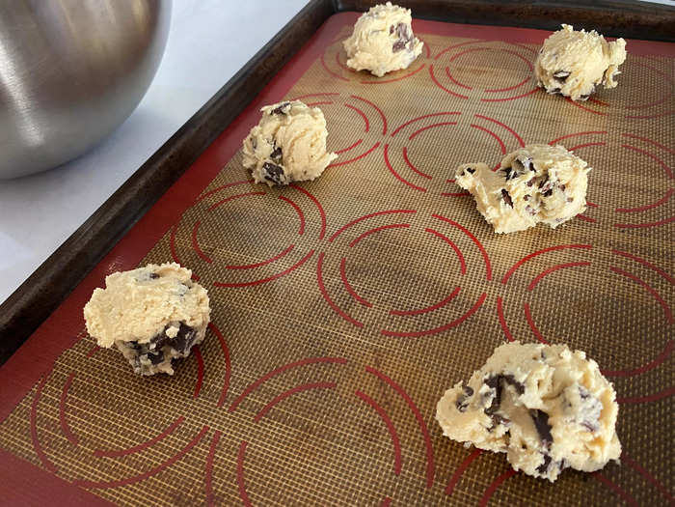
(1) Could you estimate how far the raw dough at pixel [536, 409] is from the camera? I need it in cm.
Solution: 23.8
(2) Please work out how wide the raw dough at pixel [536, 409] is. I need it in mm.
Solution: 52
